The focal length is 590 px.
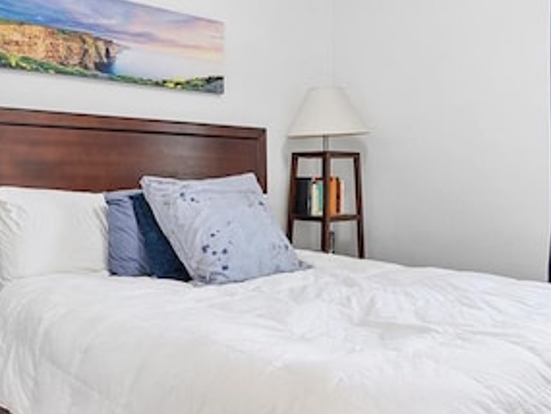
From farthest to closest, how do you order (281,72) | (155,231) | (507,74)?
1. (281,72)
2. (507,74)
3. (155,231)

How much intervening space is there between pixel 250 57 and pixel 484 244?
1.73 meters

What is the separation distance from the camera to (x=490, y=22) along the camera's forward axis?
3.08m

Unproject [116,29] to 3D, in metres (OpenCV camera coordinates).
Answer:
(-0.76, -0.86, 2.91)

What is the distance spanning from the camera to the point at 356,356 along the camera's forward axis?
1257 millimetres

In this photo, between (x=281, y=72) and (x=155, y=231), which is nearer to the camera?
(x=155, y=231)

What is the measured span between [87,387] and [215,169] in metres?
1.73

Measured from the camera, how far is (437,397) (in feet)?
3.50

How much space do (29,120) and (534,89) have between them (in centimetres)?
238

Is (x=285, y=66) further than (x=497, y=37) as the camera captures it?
Yes

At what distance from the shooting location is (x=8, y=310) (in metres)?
2.12

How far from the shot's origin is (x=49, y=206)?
94.3 inches

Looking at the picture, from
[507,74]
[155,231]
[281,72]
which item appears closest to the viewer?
[155,231]

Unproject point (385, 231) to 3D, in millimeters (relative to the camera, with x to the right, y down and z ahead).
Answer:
(699, 148, 3700)

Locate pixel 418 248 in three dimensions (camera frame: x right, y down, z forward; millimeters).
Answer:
(859, 245, 3505)

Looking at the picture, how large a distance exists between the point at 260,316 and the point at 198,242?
666mm

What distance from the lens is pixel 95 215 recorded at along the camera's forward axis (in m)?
2.49

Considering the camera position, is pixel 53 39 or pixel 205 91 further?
pixel 205 91

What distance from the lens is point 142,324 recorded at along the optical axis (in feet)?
5.33

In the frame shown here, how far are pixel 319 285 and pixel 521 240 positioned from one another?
4.74ft

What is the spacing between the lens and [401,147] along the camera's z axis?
141 inches

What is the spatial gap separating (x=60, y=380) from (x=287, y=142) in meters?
2.31

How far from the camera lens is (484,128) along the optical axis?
3150mm
